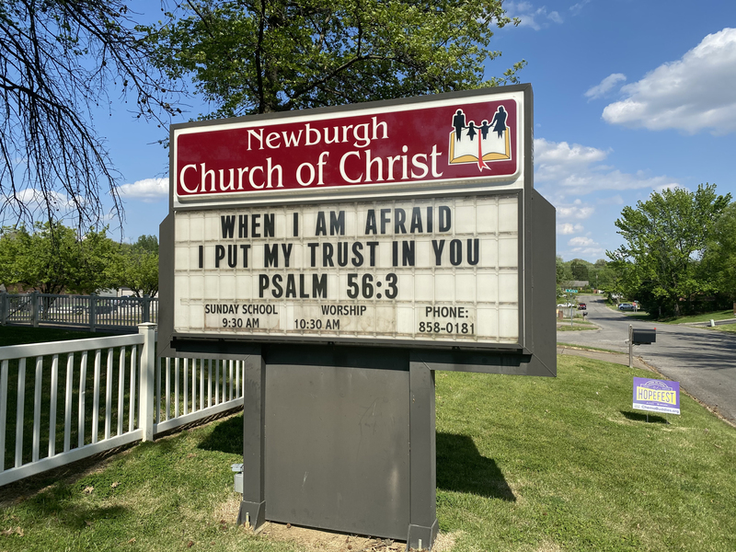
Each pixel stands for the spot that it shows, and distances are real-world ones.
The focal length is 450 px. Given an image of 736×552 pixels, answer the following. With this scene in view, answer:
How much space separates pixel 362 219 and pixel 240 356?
69.5 inches

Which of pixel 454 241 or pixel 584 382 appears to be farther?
pixel 584 382

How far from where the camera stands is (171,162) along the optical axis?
4.52m

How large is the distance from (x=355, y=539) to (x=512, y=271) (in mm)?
2690

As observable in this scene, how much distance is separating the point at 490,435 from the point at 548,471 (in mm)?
1462

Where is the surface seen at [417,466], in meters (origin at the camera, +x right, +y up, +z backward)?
(0.42, -1.62, -3.81)

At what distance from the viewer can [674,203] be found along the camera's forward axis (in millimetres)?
50938

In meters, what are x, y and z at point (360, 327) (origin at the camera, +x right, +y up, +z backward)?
(-0.07, -0.44, -3.87)

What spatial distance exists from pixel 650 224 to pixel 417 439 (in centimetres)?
5900

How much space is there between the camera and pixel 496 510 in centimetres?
443

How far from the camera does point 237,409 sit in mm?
7914

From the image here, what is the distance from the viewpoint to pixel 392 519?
388 centimetres

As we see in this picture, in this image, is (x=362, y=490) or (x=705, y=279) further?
(x=705, y=279)

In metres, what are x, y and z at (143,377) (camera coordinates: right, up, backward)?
(-2.93, -1.33, -5.88)

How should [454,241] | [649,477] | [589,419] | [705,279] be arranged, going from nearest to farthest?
[454,241] → [649,477] → [589,419] → [705,279]

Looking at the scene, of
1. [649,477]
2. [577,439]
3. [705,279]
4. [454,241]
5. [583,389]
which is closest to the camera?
[454,241]

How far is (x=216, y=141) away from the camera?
14.4 feet

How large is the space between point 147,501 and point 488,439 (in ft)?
15.0

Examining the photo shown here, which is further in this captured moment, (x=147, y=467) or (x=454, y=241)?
(x=147, y=467)

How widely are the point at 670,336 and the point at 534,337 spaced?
100 ft

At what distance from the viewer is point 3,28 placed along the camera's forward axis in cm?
673

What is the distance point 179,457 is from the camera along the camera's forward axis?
18.2 ft

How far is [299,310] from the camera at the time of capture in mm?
4043
